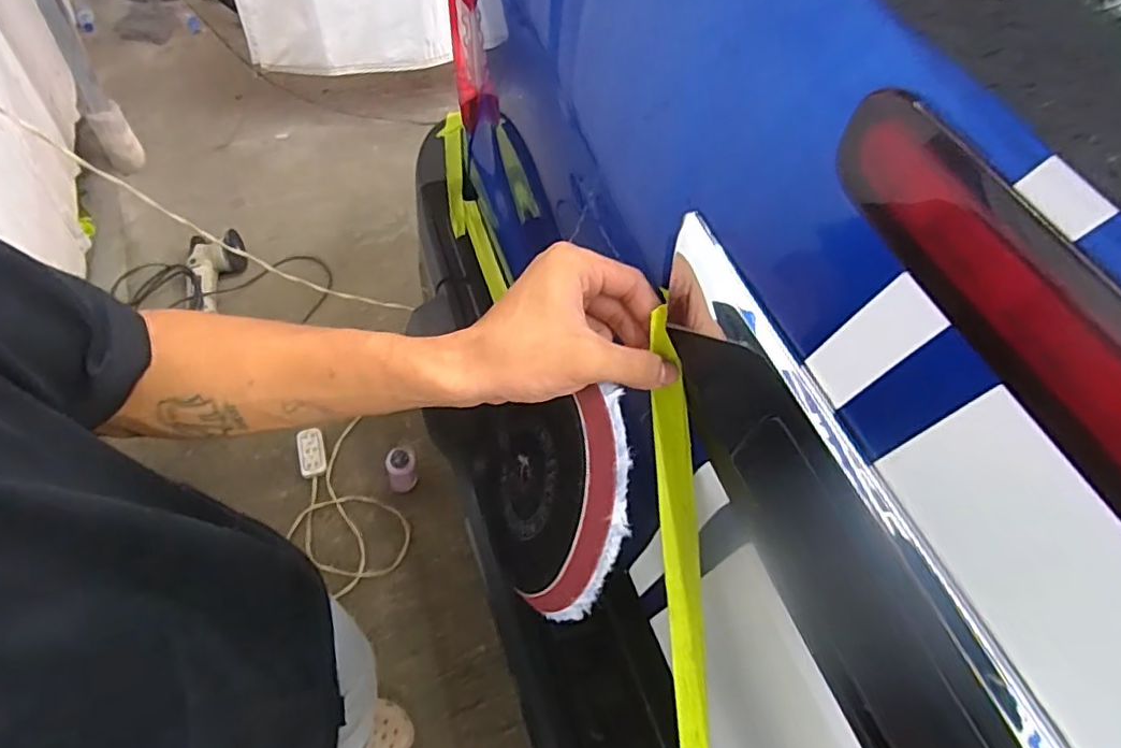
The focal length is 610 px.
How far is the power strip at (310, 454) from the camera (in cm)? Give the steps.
Edge pixels: (307, 428), (314, 478)
Actual span ≈ 12.2 cm
Span in the image = √((314 - 307)² + (478 - 428)²) = 50 px
Depth = focal length · actual span / span in the image = 610 · 12.2 / 50 = 148.8 cm
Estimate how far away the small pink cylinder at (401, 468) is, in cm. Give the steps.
Edge pixels: (401, 446), (401, 494)
Actual span ≈ 10.9 cm
Span in the image = 494 - 446 = 48 px
Depth = focal length · actual span / span in the image = 610 · 10.9 / 48 = 138.5 cm
